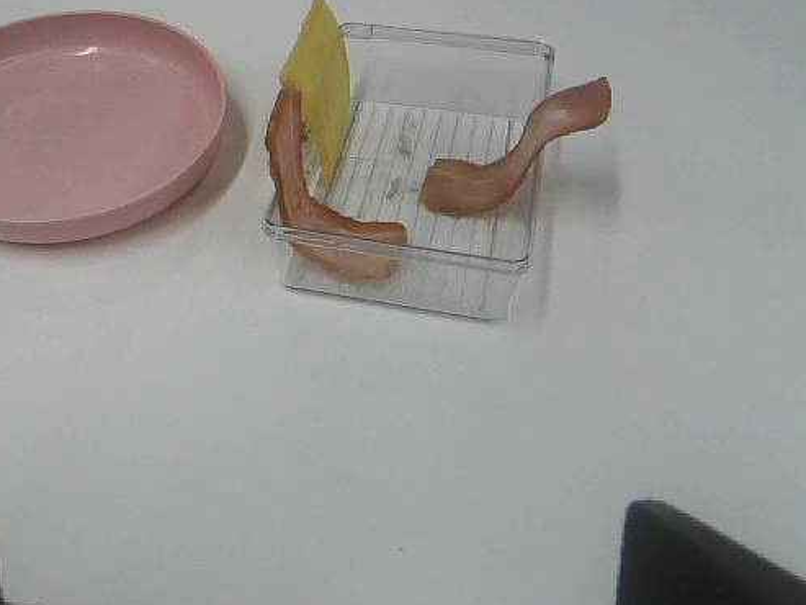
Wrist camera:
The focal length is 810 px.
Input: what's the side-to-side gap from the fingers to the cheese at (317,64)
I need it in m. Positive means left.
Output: -0.019
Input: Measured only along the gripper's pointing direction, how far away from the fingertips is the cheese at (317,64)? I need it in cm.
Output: 37.8
